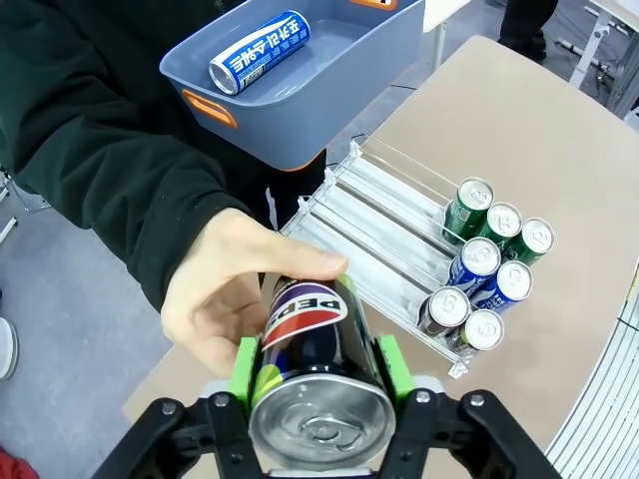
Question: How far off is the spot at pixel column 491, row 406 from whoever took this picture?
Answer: Somewhere near 91 mm.

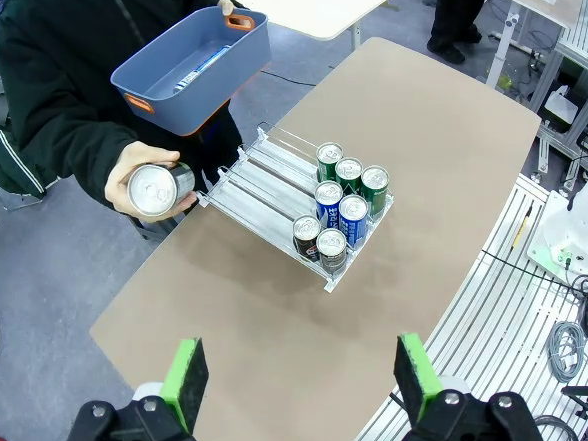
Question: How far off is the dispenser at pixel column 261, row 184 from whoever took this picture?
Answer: Somewhere near 838 mm.

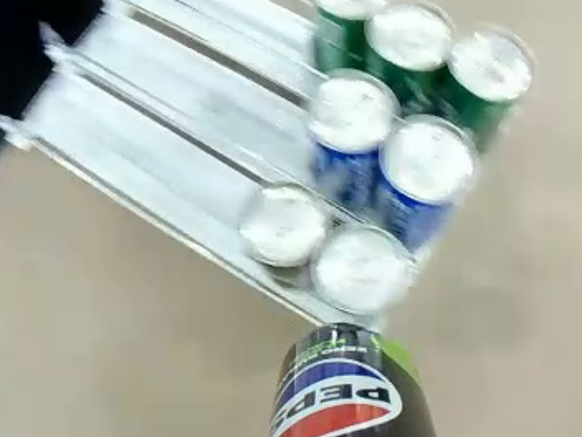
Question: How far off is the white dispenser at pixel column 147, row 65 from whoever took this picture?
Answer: Somewhere near 520 mm.

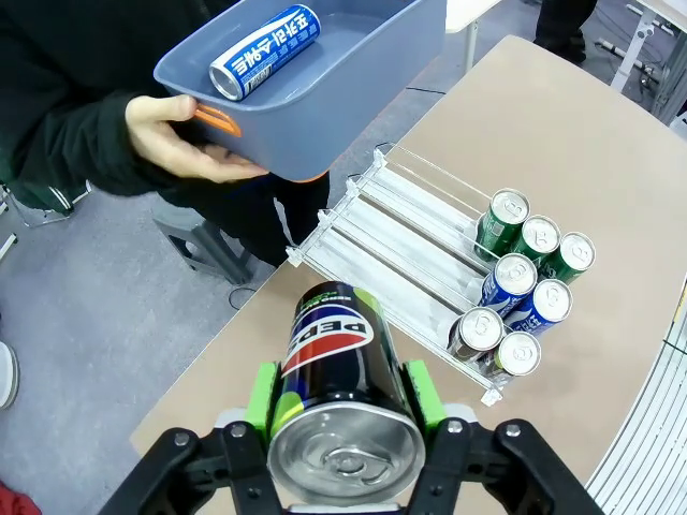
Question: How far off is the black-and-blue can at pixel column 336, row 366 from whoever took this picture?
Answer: Somewhere near 118 mm.

